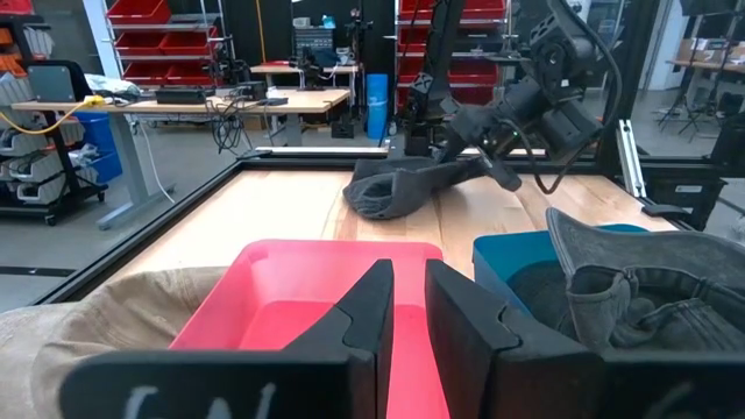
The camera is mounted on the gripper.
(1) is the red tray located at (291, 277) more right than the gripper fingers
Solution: No
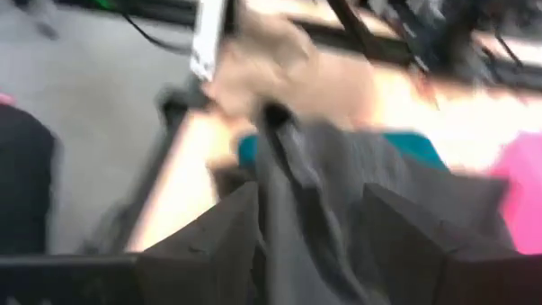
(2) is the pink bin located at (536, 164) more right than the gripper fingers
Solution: Yes
